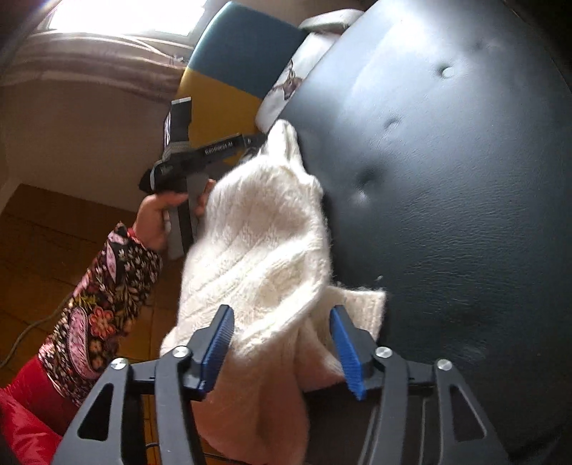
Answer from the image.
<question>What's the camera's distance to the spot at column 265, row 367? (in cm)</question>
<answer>approx. 10.4 centimeters</answer>
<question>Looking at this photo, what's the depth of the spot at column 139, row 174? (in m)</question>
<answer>approx. 1.253 meters</answer>
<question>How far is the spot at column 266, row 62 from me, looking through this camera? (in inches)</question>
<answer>approx. 22.8 inches</answer>
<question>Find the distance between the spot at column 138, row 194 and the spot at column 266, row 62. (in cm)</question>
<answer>approx. 134.6 centimeters</answer>
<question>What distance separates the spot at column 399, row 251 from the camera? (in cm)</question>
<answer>approx. 12.5 centimeters</answer>
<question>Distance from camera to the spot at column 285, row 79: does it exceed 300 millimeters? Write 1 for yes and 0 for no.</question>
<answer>1</answer>
